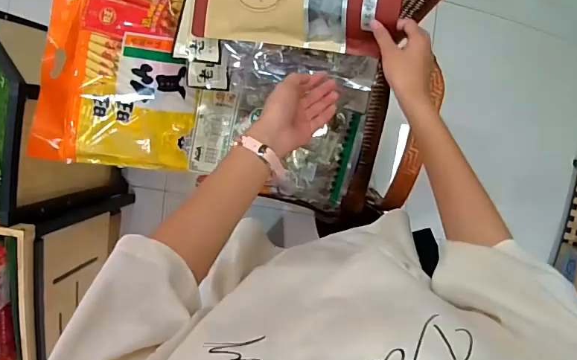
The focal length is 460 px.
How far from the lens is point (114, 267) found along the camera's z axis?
0.359m

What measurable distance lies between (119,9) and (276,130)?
462 millimetres

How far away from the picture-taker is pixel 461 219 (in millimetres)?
430

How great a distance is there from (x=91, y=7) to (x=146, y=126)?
0.843 ft

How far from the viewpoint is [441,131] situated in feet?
1.577

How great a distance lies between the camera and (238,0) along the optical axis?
62.3cm

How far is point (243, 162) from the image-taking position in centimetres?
48.0

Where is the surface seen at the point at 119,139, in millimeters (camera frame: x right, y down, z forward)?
(-320, -85, 832)

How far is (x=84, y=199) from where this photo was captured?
3.952 feet

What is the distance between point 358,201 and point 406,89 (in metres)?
0.591

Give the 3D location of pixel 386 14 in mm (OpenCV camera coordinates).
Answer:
(127, -219, 559)

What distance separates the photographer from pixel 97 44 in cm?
77.2

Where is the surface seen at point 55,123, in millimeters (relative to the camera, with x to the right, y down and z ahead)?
(-451, -128, 811)

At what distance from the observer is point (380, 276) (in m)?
0.355

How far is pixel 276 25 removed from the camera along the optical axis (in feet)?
2.042
